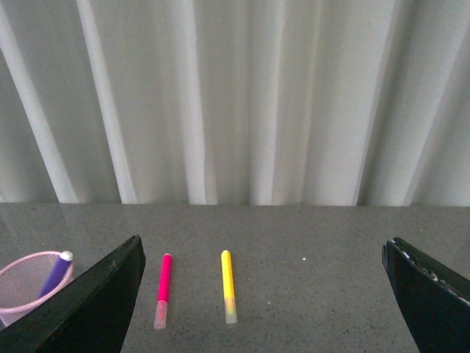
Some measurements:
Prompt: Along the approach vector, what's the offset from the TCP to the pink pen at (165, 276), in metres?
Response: About 0.24 m.

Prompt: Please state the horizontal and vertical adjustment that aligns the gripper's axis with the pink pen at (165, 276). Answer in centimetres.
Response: It's 12 cm to the left and 29 cm down in the gripper's frame.

